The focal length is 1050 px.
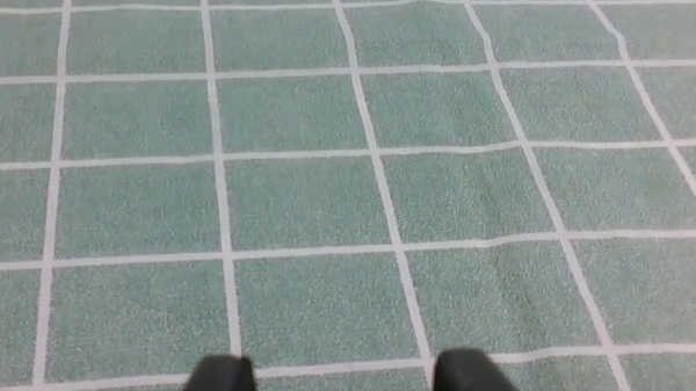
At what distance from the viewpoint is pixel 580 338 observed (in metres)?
0.278

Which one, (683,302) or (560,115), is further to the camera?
(560,115)

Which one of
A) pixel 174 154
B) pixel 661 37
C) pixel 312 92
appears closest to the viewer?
pixel 174 154

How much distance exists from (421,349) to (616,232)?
7.5 centimetres

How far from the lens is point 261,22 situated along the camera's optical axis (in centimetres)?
36.6

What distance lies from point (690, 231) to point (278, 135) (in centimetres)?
12.4

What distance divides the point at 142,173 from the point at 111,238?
27mm

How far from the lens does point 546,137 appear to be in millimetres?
335

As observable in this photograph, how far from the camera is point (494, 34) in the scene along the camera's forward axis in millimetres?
373

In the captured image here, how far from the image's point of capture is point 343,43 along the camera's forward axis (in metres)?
0.361

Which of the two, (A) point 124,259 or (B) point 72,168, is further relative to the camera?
(B) point 72,168

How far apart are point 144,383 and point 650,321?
0.436 feet

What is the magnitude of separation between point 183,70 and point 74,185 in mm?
62

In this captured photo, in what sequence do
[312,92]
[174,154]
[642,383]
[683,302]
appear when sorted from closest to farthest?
[642,383] < [683,302] < [174,154] < [312,92]

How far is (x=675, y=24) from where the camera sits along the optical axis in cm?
38.7

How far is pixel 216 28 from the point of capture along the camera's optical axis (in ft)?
1.187

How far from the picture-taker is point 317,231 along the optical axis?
296 mm

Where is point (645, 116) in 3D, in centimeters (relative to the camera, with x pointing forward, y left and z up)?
(34.6, -9.6, 2.6)

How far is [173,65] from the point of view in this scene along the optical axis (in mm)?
345

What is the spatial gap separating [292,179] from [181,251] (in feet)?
0.140

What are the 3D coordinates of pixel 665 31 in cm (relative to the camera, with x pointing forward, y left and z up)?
(38.2, -11.4, 5.9)

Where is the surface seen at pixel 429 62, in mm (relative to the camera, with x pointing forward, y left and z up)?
(357, -28, 45)

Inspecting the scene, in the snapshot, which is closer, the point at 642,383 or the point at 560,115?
the point at 642,383
